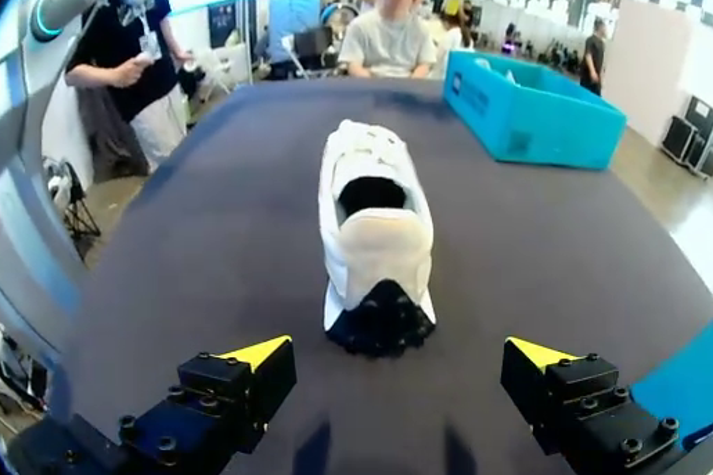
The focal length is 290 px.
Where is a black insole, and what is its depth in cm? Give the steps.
Pixel: (363, 193)
Edges: (339, 199), (403, 189)
Size in pixels = √((403 − 339)² + (199 − 189)²) = 65 px
Real size ≈ 5.3 cm
Distance = focal length × real size / size in pixels = 290 × 5.3 / 65 = 23.6 cm
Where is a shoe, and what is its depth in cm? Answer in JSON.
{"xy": [375, 222], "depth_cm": 16.6}
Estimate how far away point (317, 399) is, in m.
0.19
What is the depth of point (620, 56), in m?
3.58
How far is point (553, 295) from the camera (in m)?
0.28
